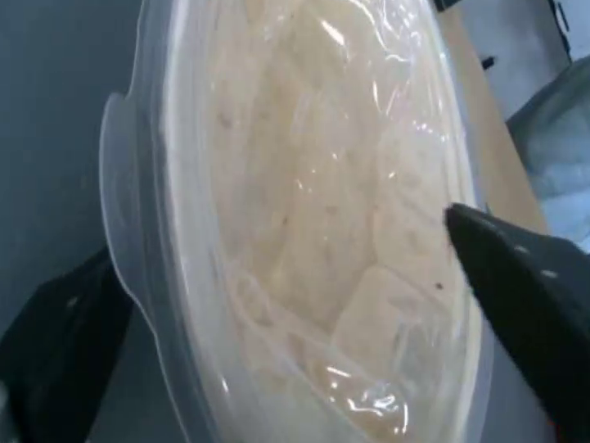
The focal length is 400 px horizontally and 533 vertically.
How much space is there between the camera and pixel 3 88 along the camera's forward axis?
114 millimetres

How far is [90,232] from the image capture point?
12.7 centimetres

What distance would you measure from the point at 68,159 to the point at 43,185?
0.036 ft

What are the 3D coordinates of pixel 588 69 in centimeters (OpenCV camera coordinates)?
(78.1, -30.7, 113.0)

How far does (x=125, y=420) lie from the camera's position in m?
0.12

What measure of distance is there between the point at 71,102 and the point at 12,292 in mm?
52

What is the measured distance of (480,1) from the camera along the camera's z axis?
269.9cm

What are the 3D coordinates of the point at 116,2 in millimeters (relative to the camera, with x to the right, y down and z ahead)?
(-71, -66, 153)

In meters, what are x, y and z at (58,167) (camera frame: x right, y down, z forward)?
(-0.076, -0.013, 0.123)

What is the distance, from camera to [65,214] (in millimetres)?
121

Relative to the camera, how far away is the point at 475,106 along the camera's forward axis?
0.60 metres

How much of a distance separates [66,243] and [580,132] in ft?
4.15

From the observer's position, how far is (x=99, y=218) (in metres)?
0.13

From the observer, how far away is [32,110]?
4.70 inches

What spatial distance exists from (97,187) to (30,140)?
0.076ft

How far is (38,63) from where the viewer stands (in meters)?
0.12
